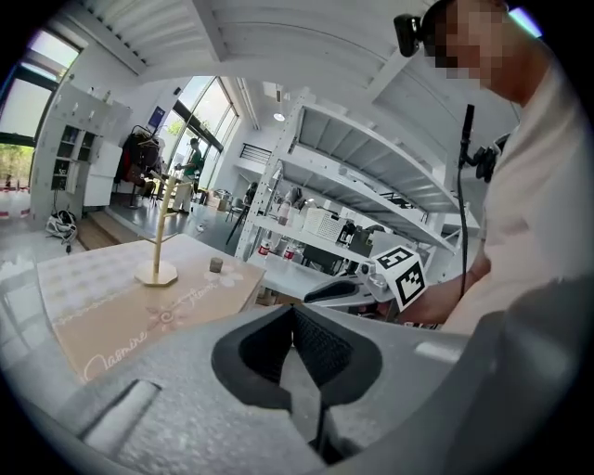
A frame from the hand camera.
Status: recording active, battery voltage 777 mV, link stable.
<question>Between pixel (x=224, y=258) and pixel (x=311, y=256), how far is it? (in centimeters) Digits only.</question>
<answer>109.7</answer>
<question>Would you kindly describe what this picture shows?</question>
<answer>A fisheye view from a gripper shows a table with an upright wooden stand and a small dark object on it, with a person wearing a head-mounted device on the right and shelves and large windows behind.</answer>
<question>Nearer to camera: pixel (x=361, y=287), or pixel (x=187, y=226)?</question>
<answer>pixel (x=361, y=287)</answer>
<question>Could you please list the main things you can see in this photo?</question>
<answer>Gripper, table, wooden stand, shelves, people, windows</answer>
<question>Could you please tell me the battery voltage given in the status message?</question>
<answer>777 mV</answer>
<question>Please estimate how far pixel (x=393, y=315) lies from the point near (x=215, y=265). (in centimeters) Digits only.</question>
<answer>62.8</answer>
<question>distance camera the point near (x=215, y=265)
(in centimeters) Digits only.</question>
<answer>55.6</answer>
